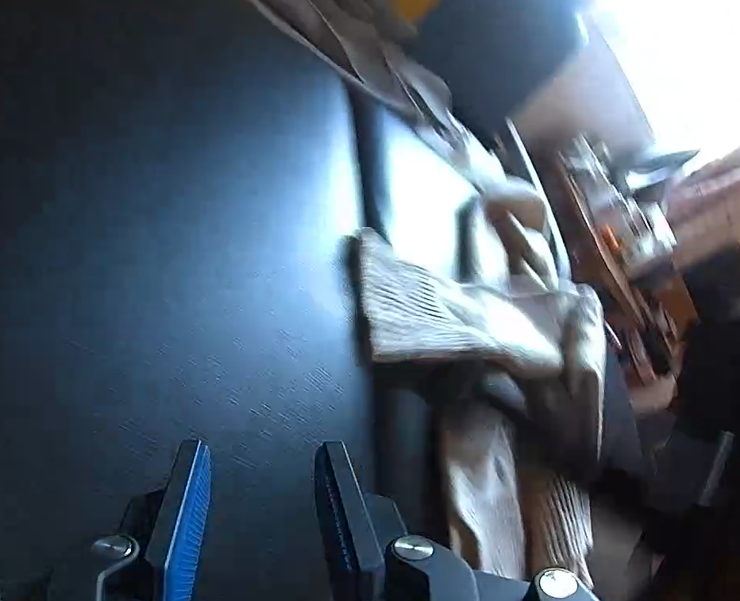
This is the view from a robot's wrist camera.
closer one? the spot at 658,326 / the spot at 196,148
1: the spot at 196,148
2: the spot at 658,326
Answer: 1
How far is the spot at 325,317 from me, looking through this camera?
1: 155 mm
2: 494 mm
3: 276 mm
4: 87 mm
Answer: 3
Tell me which of the spot at 453,45 and the spot at 356,386 sits nearer to the lens.
1: the spot at 356,386
2: the spot at 453,45
Answer: 1
At what distance from the camera does the spot at 123,305 appear?
1: 185 mm
2: 372 mm
Answer: 1
need distance the spot at 68,599 to the spot at 356,386
1: 101 mm
2: 334 mm
3: 224 mm
4: 150 mm
Answer: 3
The spot at 68,599 is how far from the camera?
1: 51 mm
2: 145 mm
3: 30 mm
4: 86 mm
Answer: 1
Give me the direct distance from the spot at 453,45 to the spot at 196,148.
1: 832 mm
2: 1387 mm
Answer: 1
